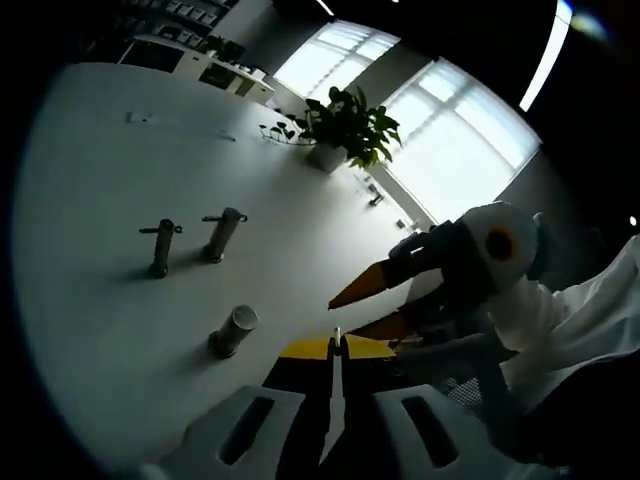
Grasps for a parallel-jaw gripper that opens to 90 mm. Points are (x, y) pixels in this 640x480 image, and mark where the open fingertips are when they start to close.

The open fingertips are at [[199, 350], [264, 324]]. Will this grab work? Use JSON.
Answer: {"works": true}

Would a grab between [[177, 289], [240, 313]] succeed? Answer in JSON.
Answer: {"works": false, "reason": "slips"}

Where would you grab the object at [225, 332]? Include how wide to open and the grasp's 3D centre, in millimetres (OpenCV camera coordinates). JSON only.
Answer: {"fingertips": [[221, 365], [244, 304]], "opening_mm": 62, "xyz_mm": [-79, 69, 144]}

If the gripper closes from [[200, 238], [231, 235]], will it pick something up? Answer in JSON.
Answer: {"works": false, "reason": "too_narrow"}

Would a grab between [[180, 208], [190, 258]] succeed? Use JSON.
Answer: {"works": false, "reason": "slips"}

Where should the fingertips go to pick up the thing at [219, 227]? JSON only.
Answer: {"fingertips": [[207, 214], [237, 256]]}

